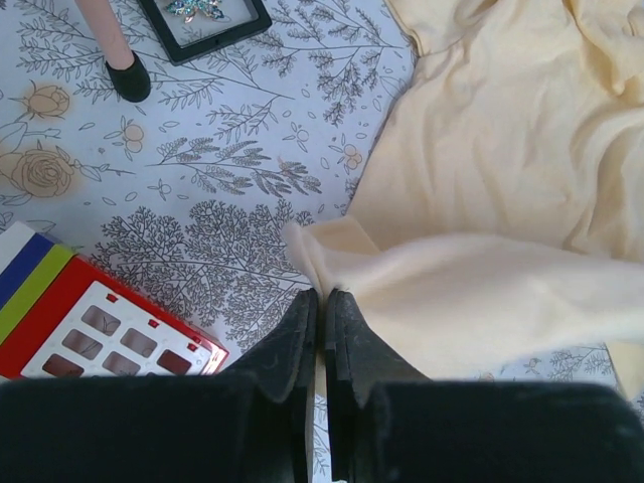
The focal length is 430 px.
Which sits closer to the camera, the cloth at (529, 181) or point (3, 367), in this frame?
Point (3, 367) is closer.
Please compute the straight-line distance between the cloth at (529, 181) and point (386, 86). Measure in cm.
My estimate is 16.2 cm.
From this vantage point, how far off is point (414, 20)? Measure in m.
It's 0.332 m away.
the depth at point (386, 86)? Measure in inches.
Roughly 12.7 in.
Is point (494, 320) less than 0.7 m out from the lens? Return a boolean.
true
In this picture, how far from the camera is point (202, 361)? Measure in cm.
Roughly 24.0 cm.
